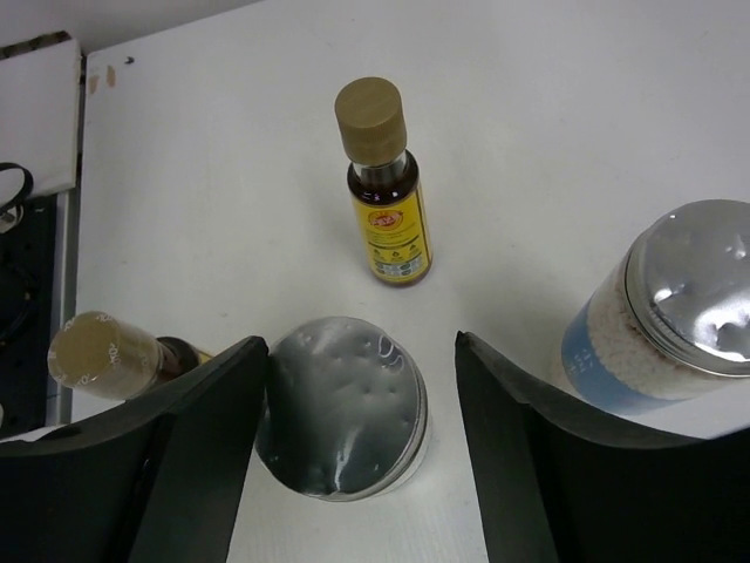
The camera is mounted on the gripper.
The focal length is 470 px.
[request] Quick check: the brown bottle at (383, 170) wider than 1.4 centimetres?
[reply] Yes.
[request] Quick check: the yellow cap at (368, 108) wider than 1 centimetre?
[reply] Yes.
[request] What's the depth of the yellow cap at (368, 108) in this frame? [centimetres] Round it.
[reply] 19
[request] What is the Euclidean distance between the yellow cap at (368, 108) and the brown bottle at (383, 170)? [centimetres] Round it.
[reply] 3
